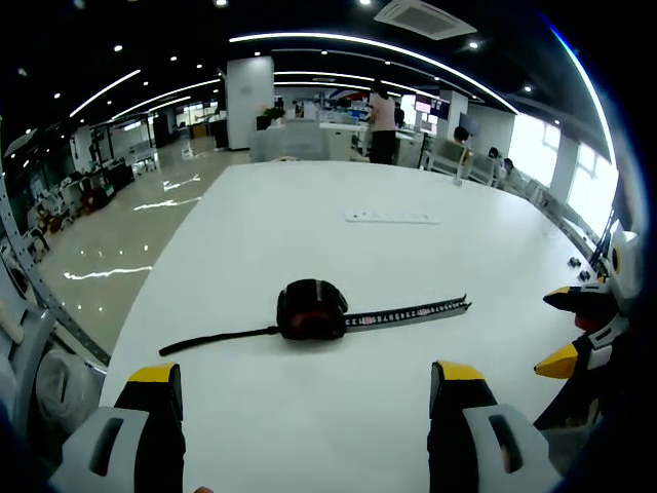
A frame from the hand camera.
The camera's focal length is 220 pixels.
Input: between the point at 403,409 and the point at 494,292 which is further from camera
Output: The point at 494,292
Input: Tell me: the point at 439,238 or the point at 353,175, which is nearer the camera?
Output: The point at 439,238
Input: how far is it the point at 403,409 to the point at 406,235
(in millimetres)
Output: Approximately 406 mm
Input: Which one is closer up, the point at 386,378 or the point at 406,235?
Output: The point at 386,378
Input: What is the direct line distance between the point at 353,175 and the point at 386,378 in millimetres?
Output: Approximately 805 mm
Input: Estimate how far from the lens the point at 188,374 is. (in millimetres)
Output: Approximately 231 mm
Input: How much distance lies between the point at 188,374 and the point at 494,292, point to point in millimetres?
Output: Approximately 594 mm
